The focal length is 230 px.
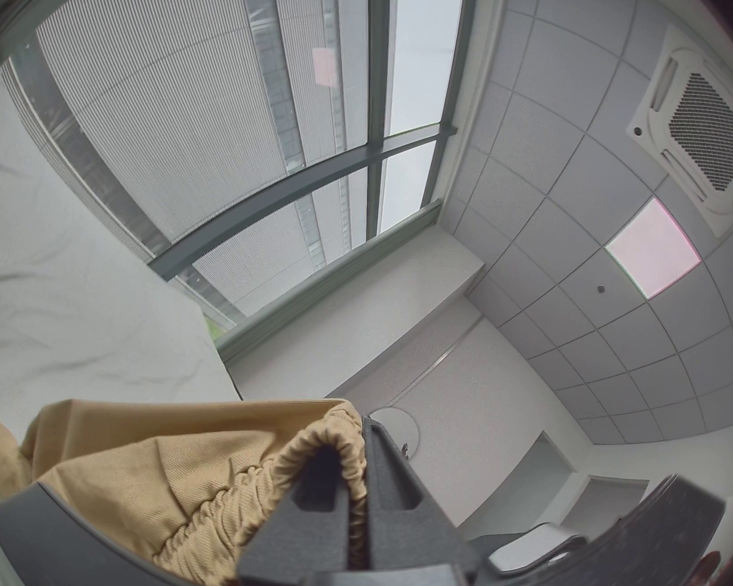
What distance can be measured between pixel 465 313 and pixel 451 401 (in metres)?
1.19

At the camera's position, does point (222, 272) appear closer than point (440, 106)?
Yes

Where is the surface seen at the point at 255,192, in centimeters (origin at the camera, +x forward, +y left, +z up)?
(124.6, 66.7, 62.2)

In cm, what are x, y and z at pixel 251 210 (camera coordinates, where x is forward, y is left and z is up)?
(120.1, 66.3, 48.6)

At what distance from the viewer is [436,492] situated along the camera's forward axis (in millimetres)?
2019

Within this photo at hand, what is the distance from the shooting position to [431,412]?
8.058 feet

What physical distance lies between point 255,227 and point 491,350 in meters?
3.02

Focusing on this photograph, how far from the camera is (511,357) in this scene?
2757 millimetres

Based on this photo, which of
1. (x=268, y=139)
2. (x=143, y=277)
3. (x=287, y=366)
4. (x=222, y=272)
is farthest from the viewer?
(x=287, y=366)

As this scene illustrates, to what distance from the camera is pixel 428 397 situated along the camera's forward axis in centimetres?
253.1

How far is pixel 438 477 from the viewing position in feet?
6.92

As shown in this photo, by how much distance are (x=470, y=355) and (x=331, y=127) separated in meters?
2.84

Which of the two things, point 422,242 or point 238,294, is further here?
point 422,242

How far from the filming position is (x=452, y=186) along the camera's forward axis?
2236 mm

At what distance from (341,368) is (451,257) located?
1.71 meters

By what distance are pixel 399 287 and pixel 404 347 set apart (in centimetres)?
86.0

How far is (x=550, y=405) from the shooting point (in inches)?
96.68

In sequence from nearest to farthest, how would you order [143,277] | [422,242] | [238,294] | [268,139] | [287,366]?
[143,277], [268,139], [238,294], [287,366], [422,242]

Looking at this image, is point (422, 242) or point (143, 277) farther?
point (422, 242)

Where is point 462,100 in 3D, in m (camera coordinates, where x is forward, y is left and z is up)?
(1.561, -0.850, 1.656)

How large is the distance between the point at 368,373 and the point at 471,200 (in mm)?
2100

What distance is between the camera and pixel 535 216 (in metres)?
1.69

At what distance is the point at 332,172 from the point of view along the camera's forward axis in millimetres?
1378
